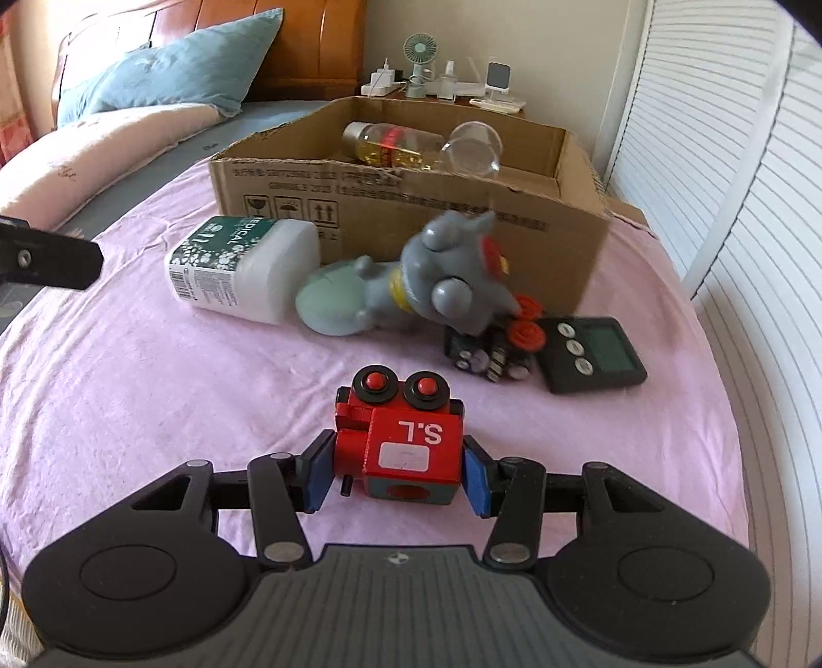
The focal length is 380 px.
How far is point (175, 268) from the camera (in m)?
0.197
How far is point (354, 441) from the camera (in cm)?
12.9
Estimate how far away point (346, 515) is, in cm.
14.7
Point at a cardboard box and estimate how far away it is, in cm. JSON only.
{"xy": [292, 170], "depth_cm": 20.0}
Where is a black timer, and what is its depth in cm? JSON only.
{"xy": [586, 353], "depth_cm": 20.3}
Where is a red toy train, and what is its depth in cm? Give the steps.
Location: (398, 432)
Opposite edges: (336, 427), (462, 440)
Size in pixels = √((462 - 336)² + (440 - 427)²) = 127 px
Actual size ≈ 4.5 cm
Distance = focal length × actual size / size in pixels = 380 × 4.5 / 127 = 13.5 cm
